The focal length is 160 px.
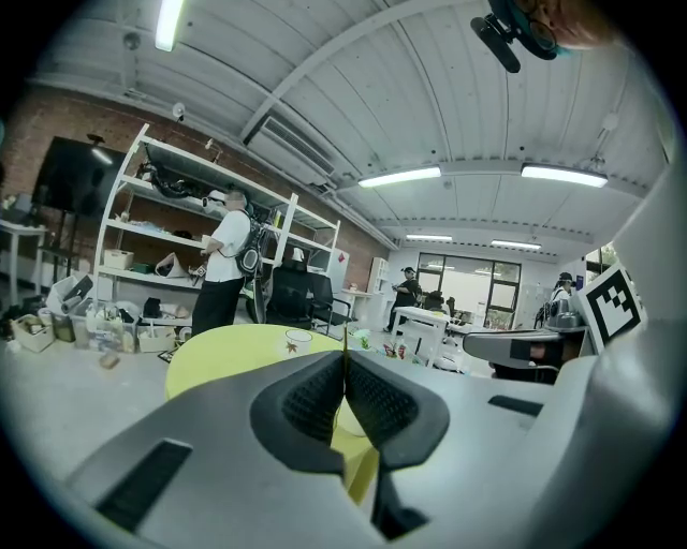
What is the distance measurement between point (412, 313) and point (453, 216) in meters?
3.297

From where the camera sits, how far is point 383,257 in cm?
663.1

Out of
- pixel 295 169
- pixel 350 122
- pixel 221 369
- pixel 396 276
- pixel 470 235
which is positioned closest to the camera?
pixel 221 369

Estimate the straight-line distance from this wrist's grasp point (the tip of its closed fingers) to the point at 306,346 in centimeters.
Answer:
39.8

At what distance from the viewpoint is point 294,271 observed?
2267 millimetres

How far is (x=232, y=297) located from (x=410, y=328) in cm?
240.4

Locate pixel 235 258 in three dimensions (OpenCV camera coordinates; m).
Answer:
(-0.902, -0.107, 1.205)

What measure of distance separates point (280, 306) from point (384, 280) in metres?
4.682

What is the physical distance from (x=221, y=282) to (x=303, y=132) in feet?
8.363

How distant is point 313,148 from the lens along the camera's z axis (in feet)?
7.308

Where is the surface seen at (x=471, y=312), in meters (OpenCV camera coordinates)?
(4.595, 1.475, 4.892)

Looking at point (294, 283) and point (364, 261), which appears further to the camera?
point (364, 261)

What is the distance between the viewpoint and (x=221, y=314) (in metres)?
1.165

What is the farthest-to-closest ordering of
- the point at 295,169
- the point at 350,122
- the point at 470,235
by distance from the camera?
the point at 470,235, the point at 295,169, the point at 350,122

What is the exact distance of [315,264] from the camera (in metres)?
3.426

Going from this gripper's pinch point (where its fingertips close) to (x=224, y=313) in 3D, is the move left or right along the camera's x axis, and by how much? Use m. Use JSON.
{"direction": "left", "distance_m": 1.040}

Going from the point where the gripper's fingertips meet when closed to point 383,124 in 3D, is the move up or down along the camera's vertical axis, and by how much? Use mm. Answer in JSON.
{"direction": "up", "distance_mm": 2079}

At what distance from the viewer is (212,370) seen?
325 mm

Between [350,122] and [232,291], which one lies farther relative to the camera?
[350,122]

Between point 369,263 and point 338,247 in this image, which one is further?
point 369,263

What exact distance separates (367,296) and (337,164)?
11.524ft

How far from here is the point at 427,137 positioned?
175.9 centimetres

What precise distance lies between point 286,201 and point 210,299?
174.8cm

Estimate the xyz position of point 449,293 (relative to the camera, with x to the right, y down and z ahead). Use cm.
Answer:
(389.3, 79.9, 539.4)

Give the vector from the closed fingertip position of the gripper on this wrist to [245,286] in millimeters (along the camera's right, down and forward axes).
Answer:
(-878, 80, 1190)

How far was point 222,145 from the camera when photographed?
6.111 ft

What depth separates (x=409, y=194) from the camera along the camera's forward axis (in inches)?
131.95
